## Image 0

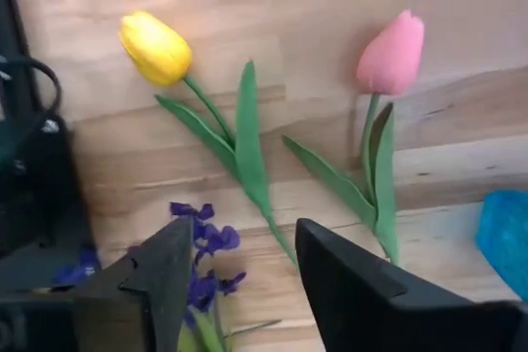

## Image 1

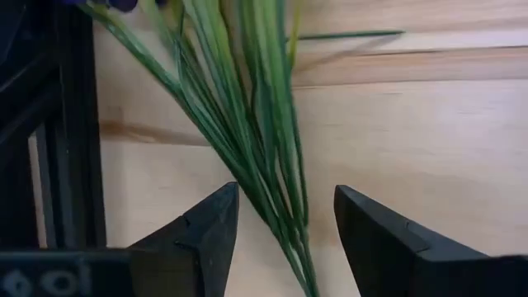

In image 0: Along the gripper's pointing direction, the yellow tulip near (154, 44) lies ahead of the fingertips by 102 mm.
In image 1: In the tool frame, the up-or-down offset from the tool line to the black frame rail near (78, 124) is 21 mm up.
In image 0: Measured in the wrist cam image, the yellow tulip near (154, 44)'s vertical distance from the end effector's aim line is 66 mm up.
